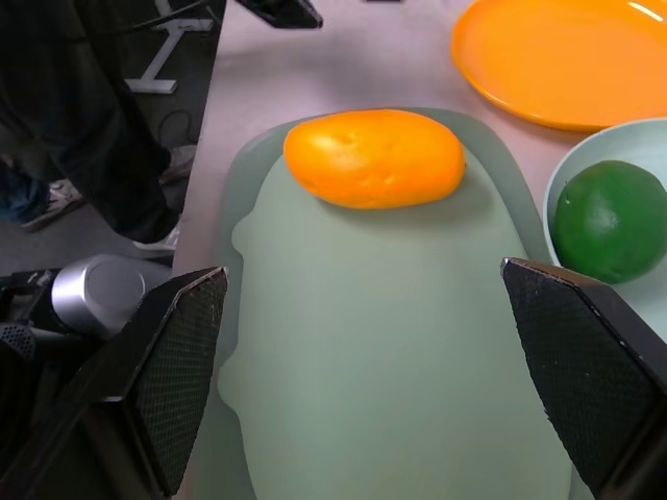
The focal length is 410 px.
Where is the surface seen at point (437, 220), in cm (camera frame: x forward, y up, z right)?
(26.3, 1.9, 7.0)

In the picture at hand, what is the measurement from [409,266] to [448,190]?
50 mm

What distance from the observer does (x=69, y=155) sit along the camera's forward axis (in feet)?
2.70

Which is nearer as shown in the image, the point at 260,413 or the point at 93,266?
the point at 260,413

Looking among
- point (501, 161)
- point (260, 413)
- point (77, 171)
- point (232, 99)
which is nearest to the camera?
point (260, 413)

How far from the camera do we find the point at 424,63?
13.94 inches

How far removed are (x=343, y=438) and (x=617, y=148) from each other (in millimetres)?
251

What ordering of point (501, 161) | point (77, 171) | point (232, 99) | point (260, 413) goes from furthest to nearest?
point (77, 171) → point (232, 99) → point (501, 161) → point (260, 413)

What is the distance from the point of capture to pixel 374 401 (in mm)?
212

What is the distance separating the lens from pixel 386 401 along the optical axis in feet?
0.69

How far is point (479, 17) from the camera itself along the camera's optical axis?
1.202 ft

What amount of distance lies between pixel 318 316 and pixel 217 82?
250 mm

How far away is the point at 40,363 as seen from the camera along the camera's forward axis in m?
0.31

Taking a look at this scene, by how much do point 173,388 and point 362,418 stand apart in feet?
0.52

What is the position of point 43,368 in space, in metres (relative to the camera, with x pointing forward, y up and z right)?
(0.314, -0.091, -0.219)

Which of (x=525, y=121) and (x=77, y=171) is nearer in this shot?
(x=525, y=121)

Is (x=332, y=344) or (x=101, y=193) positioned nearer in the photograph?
(x=332, y=344)

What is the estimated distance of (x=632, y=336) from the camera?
63 millimetres

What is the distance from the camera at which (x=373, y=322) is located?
23.3 centimetres

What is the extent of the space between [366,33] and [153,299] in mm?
384

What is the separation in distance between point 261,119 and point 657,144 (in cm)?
28.2

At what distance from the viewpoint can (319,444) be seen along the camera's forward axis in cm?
20.4

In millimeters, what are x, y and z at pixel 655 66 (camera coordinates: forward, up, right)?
(321, 145, 259)
